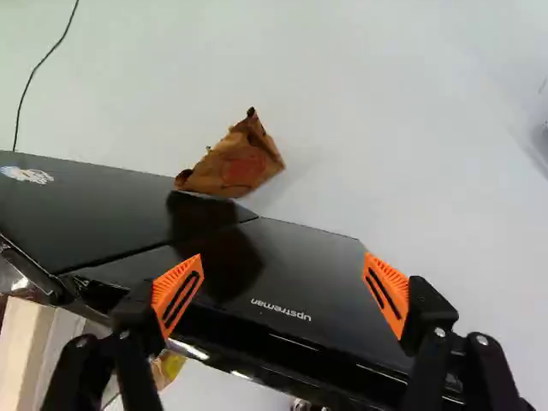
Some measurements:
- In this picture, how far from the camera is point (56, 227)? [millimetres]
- In camera coordinates, point (56, 227) has a depth of 271mm.
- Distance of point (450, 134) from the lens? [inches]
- The distance from the camera to point (450, 134) is 34.1in.
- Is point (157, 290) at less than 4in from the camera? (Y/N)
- N
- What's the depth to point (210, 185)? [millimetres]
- The z-distance from the camera to point (210, 185) is 804mm.
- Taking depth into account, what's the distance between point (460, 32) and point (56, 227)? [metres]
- The direct distance between point (460, 32) and point (56, 227) works out to 1.453m.
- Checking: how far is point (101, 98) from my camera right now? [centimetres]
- Point (101, 98) sits 114.6cm from the camera.
